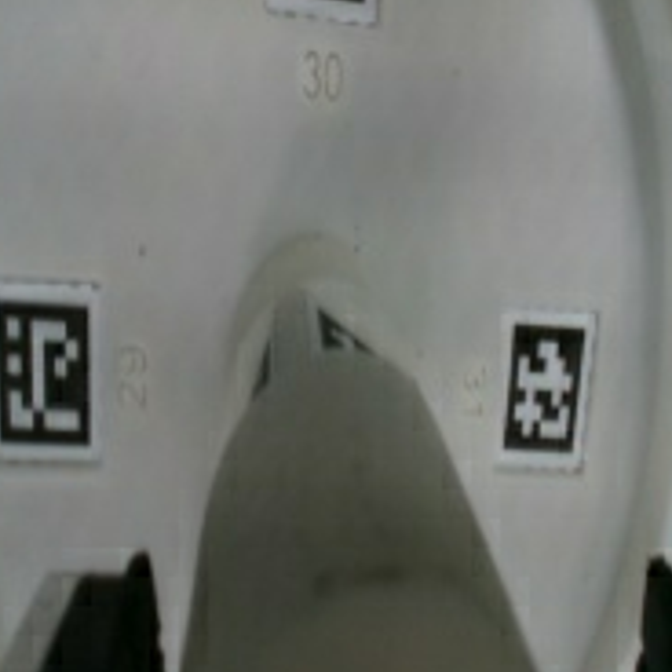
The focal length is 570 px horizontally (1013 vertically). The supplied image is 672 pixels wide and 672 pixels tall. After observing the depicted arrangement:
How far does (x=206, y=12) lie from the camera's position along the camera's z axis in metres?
0.126

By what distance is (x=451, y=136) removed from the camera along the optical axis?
5.39 inches

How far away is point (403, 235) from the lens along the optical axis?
14.0cm

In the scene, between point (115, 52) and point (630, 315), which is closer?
point (115, 52)

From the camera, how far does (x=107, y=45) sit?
125mm

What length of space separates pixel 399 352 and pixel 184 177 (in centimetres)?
5.7

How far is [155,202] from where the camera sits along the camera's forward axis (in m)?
0.132

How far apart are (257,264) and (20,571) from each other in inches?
2.77

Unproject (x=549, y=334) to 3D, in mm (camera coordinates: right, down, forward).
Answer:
(56, 0, 148)

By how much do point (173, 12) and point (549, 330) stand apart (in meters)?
0.101

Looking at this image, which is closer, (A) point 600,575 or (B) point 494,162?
(B) point 494,162

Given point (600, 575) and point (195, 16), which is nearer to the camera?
point (195, 16)

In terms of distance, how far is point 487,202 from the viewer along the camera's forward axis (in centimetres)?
14.1

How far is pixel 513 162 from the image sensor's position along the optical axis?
14.0cm

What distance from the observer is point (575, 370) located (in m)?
0.151

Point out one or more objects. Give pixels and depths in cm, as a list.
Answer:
- disc (166, 162): 13.1 cm
- leg (348, 527): 5.8 cm

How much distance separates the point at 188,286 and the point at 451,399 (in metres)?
0.067

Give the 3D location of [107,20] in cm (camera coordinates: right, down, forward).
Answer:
(-4.9, -3.8, 12.5)
